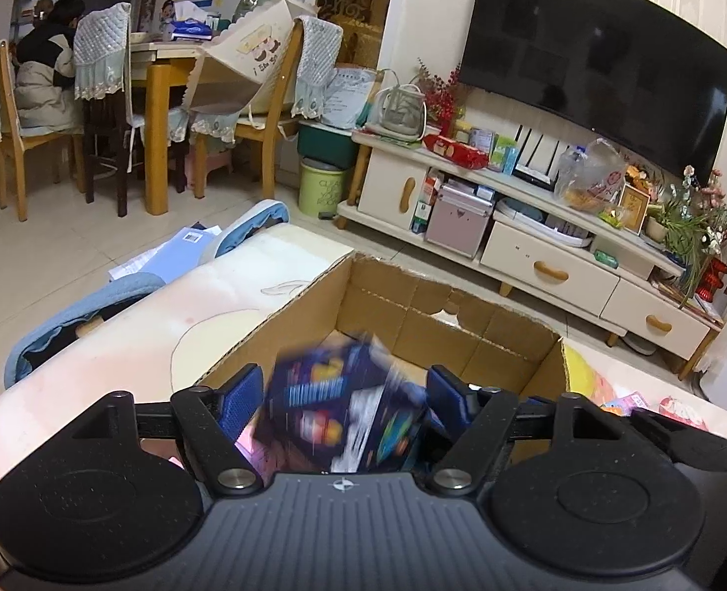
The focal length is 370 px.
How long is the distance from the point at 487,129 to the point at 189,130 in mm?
1267

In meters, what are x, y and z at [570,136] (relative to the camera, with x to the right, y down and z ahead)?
(0.839, -0.629, 1.229)

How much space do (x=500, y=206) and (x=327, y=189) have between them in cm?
70.5

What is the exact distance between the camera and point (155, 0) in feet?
5.53

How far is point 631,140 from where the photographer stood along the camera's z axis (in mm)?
1075

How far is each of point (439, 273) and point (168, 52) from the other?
4.360 feet

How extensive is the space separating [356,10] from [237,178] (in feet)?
3.38

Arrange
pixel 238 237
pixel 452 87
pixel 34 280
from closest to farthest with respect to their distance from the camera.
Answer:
pixel 238 237
pixel 34 280
pixel 452 87

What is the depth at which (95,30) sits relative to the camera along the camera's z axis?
0.78m

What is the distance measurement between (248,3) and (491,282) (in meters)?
1.62

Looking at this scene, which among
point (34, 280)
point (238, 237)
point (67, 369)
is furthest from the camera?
point (34, 280)

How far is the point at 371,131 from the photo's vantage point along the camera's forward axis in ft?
4.36

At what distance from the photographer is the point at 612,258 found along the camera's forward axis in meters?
1.12

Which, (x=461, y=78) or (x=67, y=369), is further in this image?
(x=461, y=78)

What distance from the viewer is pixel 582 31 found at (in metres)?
0.95

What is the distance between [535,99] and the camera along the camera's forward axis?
3.886 ft

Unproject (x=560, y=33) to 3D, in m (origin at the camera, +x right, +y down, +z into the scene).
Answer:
(0.767, -0.986, 1.004)

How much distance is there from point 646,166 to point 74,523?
171.0 centimetres

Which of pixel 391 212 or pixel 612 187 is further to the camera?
pixel 391 212

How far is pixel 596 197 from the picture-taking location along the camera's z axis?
1.08 m

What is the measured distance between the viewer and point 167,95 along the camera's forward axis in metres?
1.12

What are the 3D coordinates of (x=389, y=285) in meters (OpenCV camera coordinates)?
(0.024, -0.010, 0.344)
